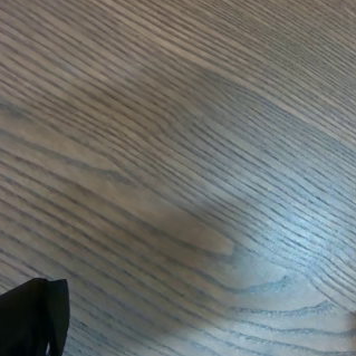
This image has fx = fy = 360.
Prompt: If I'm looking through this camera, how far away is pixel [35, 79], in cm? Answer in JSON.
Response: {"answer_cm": 22.9}

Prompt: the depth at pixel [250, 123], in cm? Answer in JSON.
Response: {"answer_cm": 22.5}

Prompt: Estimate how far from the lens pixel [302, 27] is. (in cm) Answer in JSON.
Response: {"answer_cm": 23.0}

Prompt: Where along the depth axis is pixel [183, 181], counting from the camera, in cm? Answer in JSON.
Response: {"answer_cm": 22.3}

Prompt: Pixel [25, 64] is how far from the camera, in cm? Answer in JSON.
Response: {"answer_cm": 23.0}

